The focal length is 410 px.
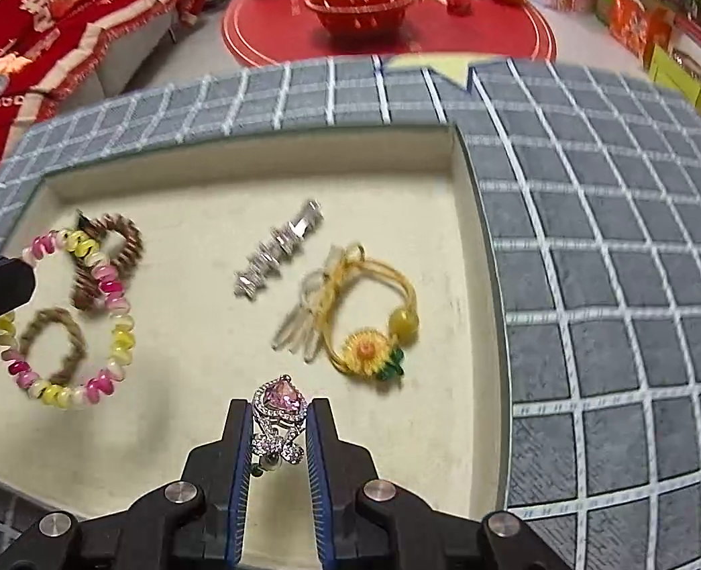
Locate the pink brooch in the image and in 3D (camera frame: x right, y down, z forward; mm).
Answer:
(281, 412), at (-20, 38, 119)

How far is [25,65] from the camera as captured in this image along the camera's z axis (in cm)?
87.2

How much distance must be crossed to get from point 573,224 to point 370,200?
0.118m

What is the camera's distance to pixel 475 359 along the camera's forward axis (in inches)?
6.65

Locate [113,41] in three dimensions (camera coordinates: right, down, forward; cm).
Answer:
(-78.9, -89.5, 110.2)

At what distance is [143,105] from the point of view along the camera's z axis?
0.334m

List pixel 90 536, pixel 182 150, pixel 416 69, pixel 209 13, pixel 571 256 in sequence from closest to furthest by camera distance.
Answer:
pixel 90 536 < pixel 571 256 < pixel 182 150 < pixel 416 69 < pixel 209 13

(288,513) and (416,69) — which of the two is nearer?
(288,513)

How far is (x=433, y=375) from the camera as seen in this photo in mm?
169

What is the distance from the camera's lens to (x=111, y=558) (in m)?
0.052

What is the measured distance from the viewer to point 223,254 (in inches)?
8.33

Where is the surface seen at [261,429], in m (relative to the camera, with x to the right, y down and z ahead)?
(-0.026, 0.043, 0.116)

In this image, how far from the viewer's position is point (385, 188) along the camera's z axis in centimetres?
22.9

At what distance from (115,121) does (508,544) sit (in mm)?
420

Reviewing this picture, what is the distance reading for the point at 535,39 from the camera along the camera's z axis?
0.584m

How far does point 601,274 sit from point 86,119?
0.465 m

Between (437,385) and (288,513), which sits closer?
(288,513)

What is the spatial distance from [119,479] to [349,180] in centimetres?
19.8
